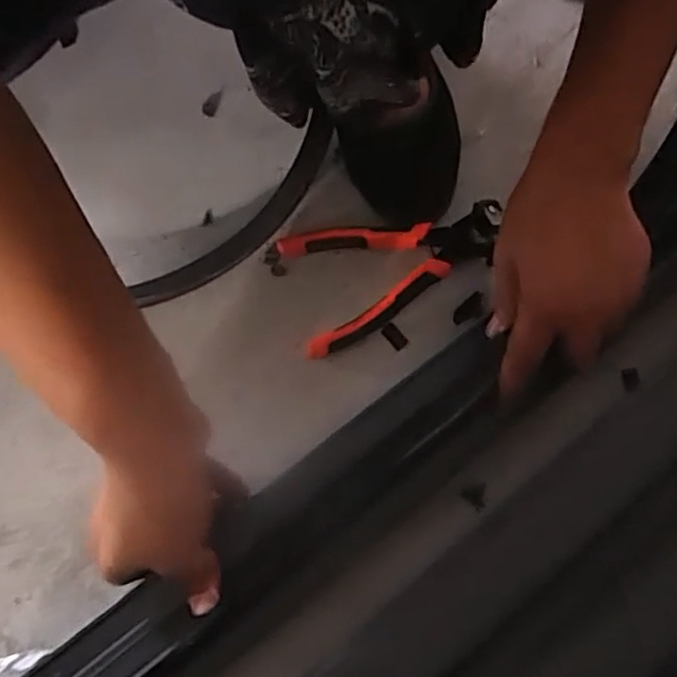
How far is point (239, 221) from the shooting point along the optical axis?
53.0cm

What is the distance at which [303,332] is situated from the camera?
500mm

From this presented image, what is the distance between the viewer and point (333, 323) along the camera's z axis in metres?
0.50

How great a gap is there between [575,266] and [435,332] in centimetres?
14.1

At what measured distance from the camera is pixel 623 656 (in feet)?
1.20

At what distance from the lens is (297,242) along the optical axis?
50.2 centimetres

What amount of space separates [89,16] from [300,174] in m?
0.27

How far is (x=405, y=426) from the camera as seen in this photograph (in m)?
0.43

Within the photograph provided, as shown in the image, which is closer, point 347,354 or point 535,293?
point 535,293

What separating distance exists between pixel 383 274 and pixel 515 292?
0.13 meters

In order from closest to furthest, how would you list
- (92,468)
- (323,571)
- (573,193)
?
(573,193)
(323,571)
(92,468)

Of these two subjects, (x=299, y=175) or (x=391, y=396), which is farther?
(x=299, y=175)

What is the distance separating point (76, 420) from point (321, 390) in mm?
195

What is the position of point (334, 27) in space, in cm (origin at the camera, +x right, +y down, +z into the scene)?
(-0.1, -8.6, 17.8)

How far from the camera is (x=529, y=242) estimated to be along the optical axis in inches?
14.69

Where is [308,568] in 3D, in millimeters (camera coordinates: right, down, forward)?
(-15, 129, 407)

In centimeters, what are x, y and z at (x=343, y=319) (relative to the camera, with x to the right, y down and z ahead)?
(0.5, -1.5, 49.7)

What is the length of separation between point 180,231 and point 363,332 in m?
0.17

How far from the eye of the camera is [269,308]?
506mm

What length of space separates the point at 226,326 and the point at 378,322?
0.11 meters

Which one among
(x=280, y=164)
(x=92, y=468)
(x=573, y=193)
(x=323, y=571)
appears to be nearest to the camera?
(x=573, y=193)

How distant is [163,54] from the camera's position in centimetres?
61.8
